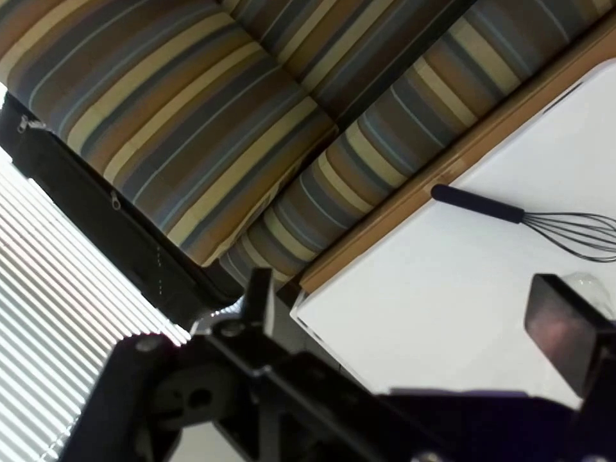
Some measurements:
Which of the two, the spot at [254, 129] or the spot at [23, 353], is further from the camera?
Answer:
The more distant is the spot at [23, 353].
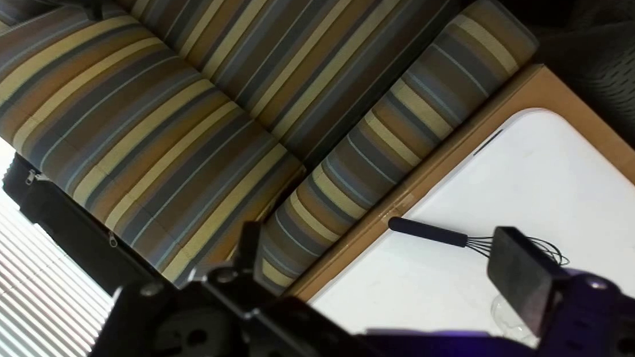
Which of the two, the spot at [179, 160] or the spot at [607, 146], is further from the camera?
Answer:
The more distant is the spot at [179, 160].
